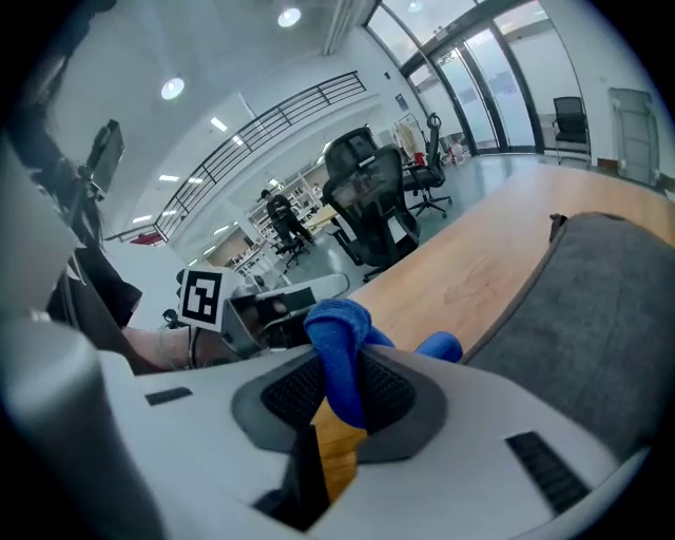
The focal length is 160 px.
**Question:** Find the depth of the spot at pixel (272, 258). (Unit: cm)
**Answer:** 439.7 cm

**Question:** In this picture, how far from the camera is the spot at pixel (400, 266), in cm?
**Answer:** 38.1 cm

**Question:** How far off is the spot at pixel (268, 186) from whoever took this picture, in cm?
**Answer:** 461.4 cm

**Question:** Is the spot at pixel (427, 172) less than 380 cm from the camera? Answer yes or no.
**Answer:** Yes

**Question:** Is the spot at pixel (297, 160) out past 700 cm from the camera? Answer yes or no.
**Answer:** No

